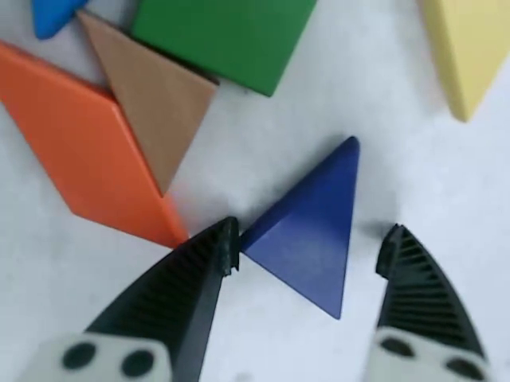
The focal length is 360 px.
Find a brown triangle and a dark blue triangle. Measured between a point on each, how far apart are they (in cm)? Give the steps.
Brown triangle: pixel (163, 99), depth ≈ 9.0 cm
Dark blue triangle: pixel (298, 240), depth ≈ 11.6 cm
Offset in the image plane ≈ 5.3 cm
Depth offset = 11.6 − 9.0 = 2.6 cm
Distance = √(offset in the image plane² + depth offset²) = √(5.3² + 2.6²) = 5.9 cm
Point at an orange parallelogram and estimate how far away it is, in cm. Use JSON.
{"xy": [73, 125], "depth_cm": 9.6}
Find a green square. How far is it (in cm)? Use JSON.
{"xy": [241, 40], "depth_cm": 8.5}
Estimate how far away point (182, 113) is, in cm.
9.2
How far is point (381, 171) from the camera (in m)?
0.113
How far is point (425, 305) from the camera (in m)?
0.089
